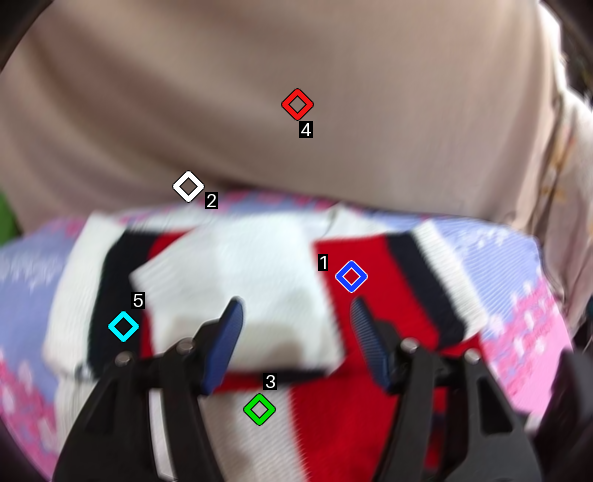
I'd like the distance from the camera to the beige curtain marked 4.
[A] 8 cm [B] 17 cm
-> [B] 17 cm
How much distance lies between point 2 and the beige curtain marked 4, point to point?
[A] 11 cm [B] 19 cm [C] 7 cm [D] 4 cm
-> [B] 19 cm
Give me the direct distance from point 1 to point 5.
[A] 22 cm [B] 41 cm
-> [A] 22 cm
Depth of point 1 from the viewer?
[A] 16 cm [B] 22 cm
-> [B] 22 cm
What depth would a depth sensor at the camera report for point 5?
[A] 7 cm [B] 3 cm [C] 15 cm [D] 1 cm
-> [C] 15 cm
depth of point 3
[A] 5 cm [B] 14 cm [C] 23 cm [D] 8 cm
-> [B] 14 cm
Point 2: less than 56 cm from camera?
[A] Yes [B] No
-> [A] Yes
